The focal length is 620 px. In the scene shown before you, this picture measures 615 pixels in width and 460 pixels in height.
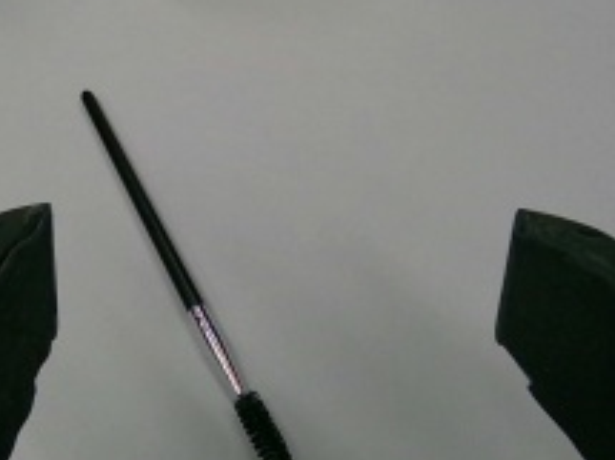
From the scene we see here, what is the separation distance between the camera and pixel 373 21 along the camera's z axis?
11.21 inches

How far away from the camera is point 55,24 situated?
0.276 meters

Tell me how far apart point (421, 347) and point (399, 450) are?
0.101 feet

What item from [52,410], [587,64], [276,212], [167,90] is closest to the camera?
[52,410]

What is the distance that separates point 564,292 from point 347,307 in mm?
107

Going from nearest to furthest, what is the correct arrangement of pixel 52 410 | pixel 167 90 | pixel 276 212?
pixel 52 410 → pixel 276 212 → pixel 167 90

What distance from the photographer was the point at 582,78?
0.265 metres

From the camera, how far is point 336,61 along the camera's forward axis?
266mm

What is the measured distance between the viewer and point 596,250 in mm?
89

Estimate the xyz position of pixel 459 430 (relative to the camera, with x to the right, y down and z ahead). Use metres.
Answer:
(0.038, 0.052, 0.171)

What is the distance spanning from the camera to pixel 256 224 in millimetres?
210

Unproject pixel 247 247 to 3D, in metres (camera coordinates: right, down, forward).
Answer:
(-0.020, 0.006, 0.203)

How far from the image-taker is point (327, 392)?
0.574 ft

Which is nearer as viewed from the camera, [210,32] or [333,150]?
[333,150]

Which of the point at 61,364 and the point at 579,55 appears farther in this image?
the point at 579,55

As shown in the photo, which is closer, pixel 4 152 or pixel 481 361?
pixel 481 361

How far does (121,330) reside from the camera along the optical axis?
0.182 m

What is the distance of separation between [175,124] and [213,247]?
0.062m

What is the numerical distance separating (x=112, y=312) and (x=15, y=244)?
113 millimetres

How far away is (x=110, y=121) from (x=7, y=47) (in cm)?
7.6

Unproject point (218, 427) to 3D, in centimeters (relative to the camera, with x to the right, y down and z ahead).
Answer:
(-2.4, 5.2, 16.7)

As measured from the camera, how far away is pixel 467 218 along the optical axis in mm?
216

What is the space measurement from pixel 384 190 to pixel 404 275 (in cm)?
3.5
